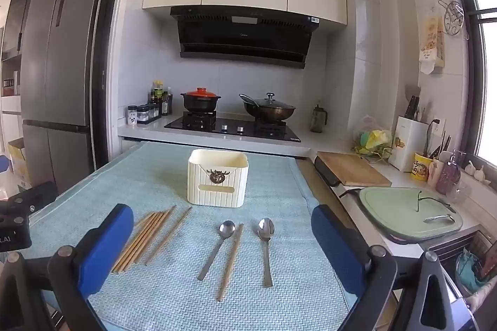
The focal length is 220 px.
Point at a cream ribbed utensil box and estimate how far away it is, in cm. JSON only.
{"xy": [217, 174], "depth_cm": 56.1}
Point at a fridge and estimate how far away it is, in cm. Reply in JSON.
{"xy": [57, 38], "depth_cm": 95.8}
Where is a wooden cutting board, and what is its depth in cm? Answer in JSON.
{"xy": [354, 171], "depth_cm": 68.6}
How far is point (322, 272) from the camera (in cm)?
35.2
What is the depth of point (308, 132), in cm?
136.8
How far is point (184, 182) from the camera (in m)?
0.712
